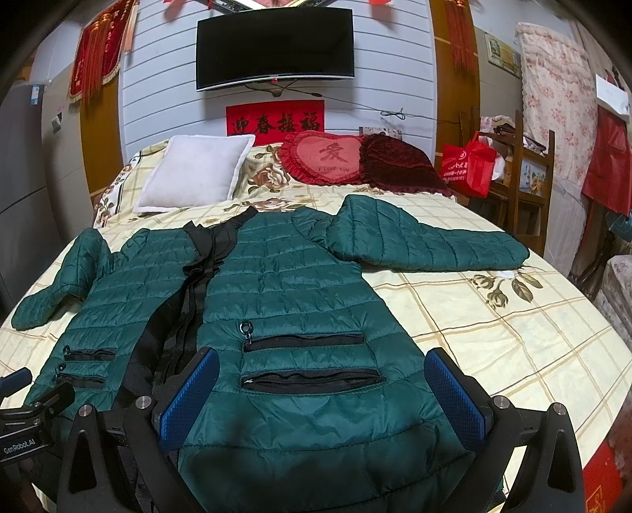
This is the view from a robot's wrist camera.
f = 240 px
lens-to-spot at (363, 319) distance: 237 mm
the spot at (354, 152) → the spot at (412, 88) length: 544 mm
nearest pick (the spot at (474, 393), the spot at (120, 356)): the spot at (474, 393)
the spot at (412, 88)/the spot at (234, 411) farther from lens: the spot at (412, 88)
sensor-to-spot at (269, 152) distance: 1018 mm
